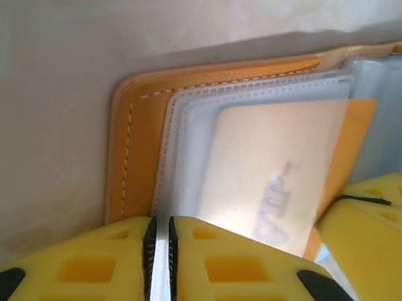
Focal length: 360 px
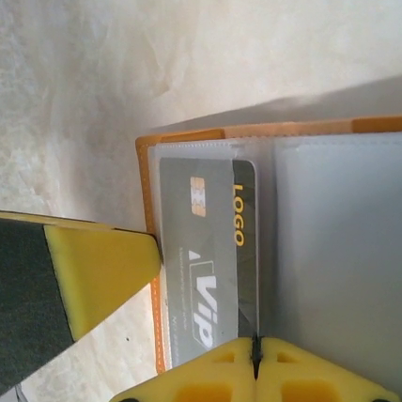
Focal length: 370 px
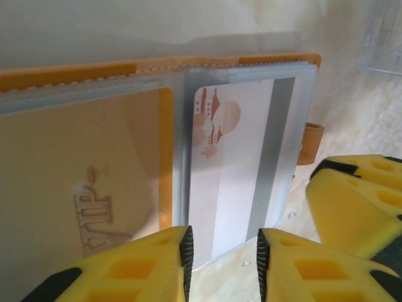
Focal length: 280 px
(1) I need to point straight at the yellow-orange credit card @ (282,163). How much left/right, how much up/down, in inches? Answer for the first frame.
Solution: right: 1.4, up: 0.3
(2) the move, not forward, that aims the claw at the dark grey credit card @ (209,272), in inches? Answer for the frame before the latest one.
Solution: left: 0.6, up: 0.3
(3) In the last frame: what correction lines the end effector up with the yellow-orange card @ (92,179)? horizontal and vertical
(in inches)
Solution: left: 1.4, up: 1.2
